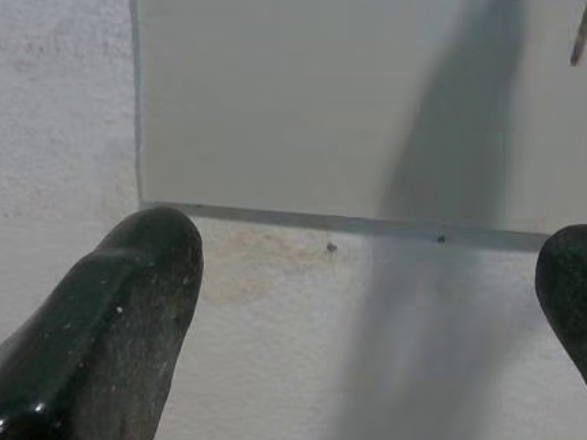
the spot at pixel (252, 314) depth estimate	30.3 centimetres
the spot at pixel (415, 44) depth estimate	23.3 centimetres
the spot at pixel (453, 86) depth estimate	23.9 centimetres
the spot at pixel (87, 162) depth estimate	27.4 centimetres
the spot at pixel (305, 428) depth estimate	33.5 centimetres
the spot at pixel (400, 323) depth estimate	29.9 centimetres
